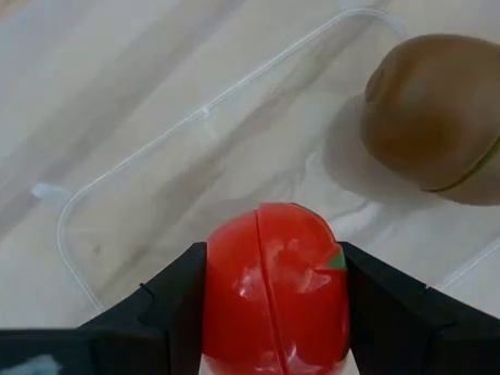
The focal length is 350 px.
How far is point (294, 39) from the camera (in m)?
0.150
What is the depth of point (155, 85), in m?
0.146
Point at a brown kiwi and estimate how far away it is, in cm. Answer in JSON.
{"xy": [470, 119], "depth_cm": 10.3}
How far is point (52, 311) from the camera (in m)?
0.138
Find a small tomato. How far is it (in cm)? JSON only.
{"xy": [274, 293], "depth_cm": 8.0}
